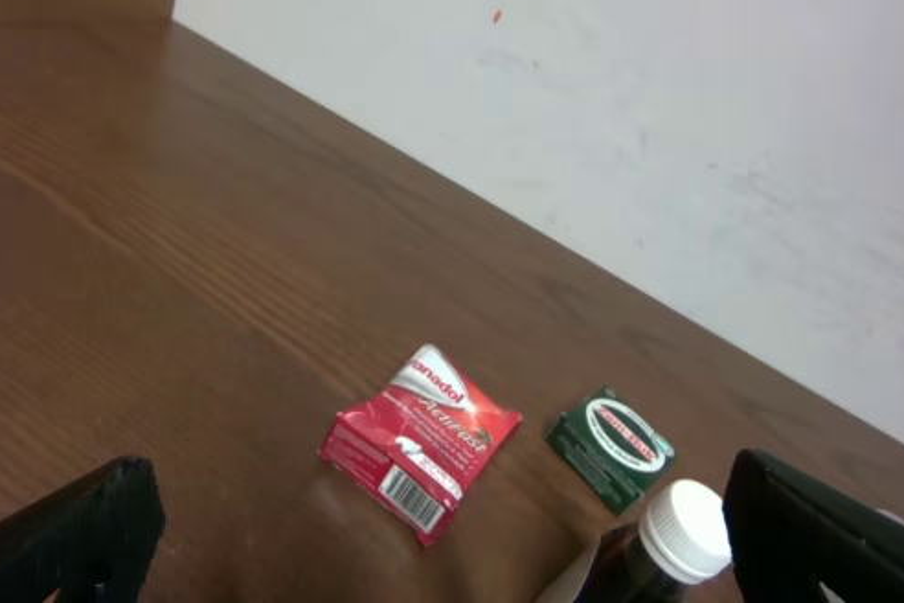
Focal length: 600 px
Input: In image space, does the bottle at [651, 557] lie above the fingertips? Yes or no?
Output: no
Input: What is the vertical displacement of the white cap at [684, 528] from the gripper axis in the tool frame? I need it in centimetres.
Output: 9.5 down
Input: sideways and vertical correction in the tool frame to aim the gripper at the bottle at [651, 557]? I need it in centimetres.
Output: 7.8 right, 10.9 down
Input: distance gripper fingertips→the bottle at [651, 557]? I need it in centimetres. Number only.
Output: 15.2
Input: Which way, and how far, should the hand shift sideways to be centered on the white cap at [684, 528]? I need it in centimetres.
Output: 8.7 right
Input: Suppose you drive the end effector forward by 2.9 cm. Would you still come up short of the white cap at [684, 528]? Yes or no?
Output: yes
